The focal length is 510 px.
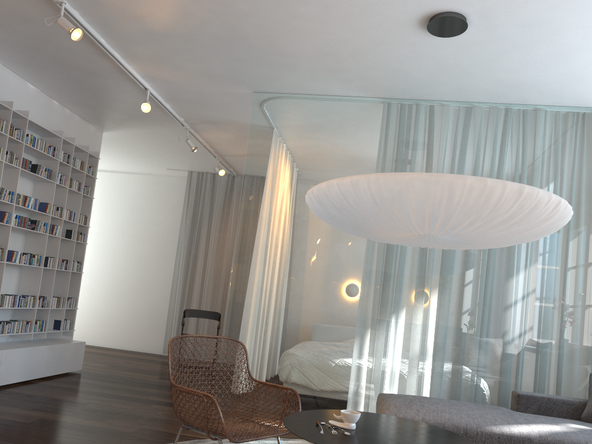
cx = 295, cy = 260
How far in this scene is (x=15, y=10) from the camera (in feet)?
11.6

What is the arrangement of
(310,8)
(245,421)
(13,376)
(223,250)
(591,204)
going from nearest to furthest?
(310,8), (245,421), (591,204), (13,376), (223,250)

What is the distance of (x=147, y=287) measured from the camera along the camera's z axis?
7.91 meters

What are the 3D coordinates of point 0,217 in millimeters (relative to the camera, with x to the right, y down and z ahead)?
(-2557, -375, 4421)

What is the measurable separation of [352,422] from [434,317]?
1.99m

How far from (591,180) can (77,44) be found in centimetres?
412

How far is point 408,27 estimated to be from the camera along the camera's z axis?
126 inches

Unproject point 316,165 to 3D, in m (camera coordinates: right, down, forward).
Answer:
(0.17, -0.80, 4.31)

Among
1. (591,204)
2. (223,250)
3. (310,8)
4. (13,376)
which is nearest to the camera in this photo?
(310,8)

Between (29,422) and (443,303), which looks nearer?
(29,422)

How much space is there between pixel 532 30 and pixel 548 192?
4.31ft

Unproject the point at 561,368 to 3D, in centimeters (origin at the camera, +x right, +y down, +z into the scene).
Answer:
(201, 82, 387)

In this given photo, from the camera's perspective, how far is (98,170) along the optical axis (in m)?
8.24

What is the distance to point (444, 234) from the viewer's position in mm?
2699

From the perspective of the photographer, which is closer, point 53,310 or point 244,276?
point 244,276

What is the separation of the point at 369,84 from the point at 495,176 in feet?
4.09

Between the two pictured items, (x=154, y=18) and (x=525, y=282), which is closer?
(x=154, y=18)

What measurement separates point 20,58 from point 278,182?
2407mm

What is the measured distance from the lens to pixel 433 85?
3.95 metres

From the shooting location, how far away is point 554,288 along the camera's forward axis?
3932mm

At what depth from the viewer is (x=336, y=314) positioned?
13.7 feet

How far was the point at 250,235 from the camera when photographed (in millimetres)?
4336

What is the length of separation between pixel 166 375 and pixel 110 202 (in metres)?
3.47
